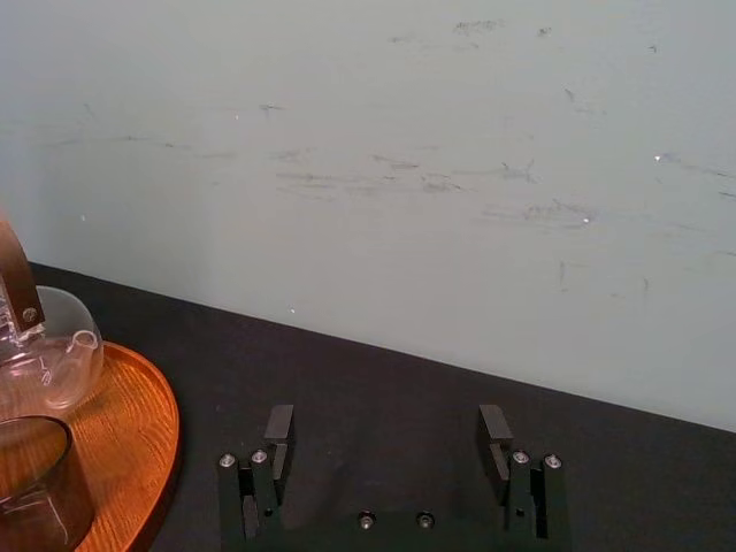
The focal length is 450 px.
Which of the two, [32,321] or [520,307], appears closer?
[32,321]

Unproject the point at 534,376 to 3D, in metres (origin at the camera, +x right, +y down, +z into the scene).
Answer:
(0.154, 0.088, 0.424)

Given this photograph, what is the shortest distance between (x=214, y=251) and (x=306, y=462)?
0.27 m

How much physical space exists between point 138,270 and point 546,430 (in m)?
0.49

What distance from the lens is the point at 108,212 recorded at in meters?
0.54

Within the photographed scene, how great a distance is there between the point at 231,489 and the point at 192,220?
40.5 cm

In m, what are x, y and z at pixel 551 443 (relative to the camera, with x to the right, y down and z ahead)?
(0.144, 0.128, 0.359)

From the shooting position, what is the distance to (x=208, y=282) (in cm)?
52.3

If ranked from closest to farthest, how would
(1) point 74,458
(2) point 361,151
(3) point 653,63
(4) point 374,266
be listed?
(1) point 74,458 → (3) point 653,63 → (2) point 361,151 → (4) point 374,266

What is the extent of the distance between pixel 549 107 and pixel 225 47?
0.28 metres

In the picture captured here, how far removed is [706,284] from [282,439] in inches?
13.34

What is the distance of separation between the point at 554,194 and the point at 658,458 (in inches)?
8.62

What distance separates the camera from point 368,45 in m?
0.35

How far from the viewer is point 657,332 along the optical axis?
0.36 metres

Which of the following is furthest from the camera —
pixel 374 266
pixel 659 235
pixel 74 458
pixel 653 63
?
pixel 374 266

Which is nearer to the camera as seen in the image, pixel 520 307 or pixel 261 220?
pixel 520 307

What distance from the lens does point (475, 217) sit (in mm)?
379

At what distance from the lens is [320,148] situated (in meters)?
0.40

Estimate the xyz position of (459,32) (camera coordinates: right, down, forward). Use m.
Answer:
(0.064, -0.181, 0.325)

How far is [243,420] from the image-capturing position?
37.1 cm

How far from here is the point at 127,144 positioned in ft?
1.58

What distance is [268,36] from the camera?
14.85 inches

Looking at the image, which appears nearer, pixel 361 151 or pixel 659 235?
pixel 659 235
